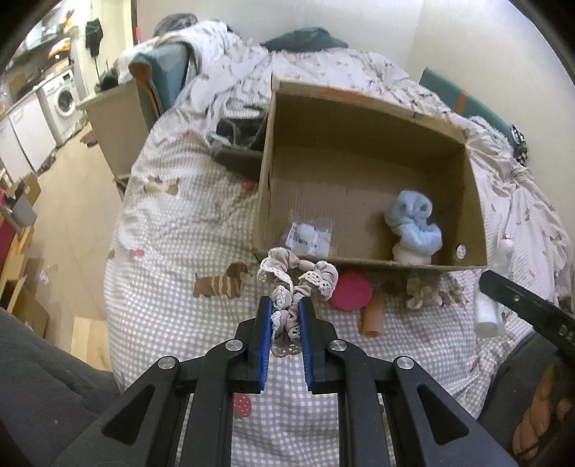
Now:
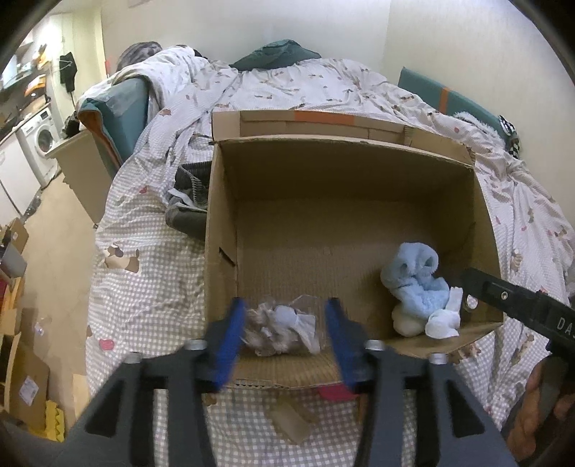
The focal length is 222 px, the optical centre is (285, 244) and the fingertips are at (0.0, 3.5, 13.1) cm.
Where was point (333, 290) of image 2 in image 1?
[346, 219]
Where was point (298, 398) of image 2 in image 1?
[311, 302]
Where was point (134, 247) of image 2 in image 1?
[174, 176]
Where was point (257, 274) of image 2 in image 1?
[286, 199]
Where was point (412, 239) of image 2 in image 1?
[412, 189]
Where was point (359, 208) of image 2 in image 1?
[373, 164]
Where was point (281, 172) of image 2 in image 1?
[317, 123]
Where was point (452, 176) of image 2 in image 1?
[448, 150]
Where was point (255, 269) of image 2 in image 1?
[285, 196]
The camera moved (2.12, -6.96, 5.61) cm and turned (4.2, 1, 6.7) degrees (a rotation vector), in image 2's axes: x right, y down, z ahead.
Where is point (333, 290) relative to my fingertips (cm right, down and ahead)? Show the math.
In image 1: (346, 219)
Lens distortion: small
Corrected for the turn = (346, 219) rotated by (-4.2, -1, -6.7) degrees = (339, 229)
Disparity in y = 229 - 290 = -61 px
Pixels from centre = 229 - 244 = -15 px
Depth = (focal length * move down - pixels from centre * move ahead) / disparity = (222 * (-6.96) - (-15) * 5.61) / (-61) = (-1545.12 - (-84.15)) / (-61) = -1460.97 / (-61) = 24.0 cm
Right of the camera ≈ 5.5 cm
Down from the camera ≈ 5.1 cm
From the fingertips = (right, down, depth) - fingertips = (5.5, 5.1, 24.0) - (0.0, 3.5, 13.1) = (5.5, 1.6, 10.9) cm
Between the fingers? no
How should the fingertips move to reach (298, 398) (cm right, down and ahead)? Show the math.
In image 1: (311, 302)
Lens distortion: too large to triangulate
Estimated depth ≈ 17.3 cm
Right of the camera ≈ 1.3 cm
Down from the camera ≈ 14.7 cm
From the fingertips = (right, down, depth) - fingertips = (1.3, 14.7, 17.3) - (0.0, 3.5, 13.1) = (1.3, 11.2, 4.2) cm
Between the fingers? no
